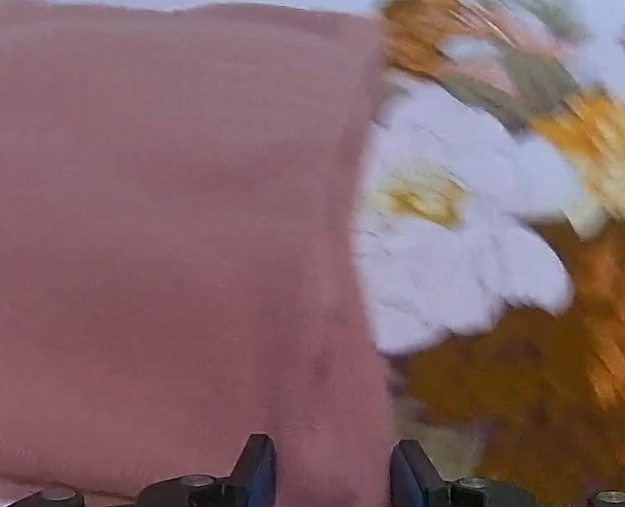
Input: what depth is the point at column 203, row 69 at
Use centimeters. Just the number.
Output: 26.5
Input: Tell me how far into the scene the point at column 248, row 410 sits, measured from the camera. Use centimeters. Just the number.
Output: 13.9
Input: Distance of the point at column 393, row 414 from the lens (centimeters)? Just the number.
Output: 15.9
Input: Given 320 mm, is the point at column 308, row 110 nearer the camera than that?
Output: yes
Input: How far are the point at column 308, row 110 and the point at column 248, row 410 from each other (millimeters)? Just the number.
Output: 141
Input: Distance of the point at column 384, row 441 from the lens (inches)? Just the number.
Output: 5.6
